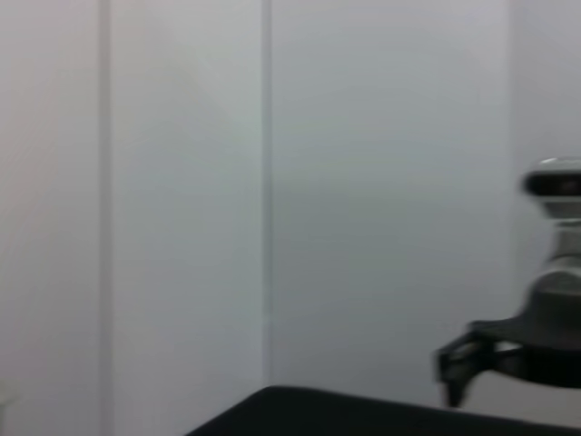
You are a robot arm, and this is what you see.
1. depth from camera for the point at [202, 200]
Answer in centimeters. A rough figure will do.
80 centimeters
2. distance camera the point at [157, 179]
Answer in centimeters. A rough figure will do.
70 centimeters
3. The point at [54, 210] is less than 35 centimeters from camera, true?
Nope
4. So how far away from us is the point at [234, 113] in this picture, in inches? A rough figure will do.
35 inches
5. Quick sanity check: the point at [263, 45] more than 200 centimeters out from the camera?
Nope
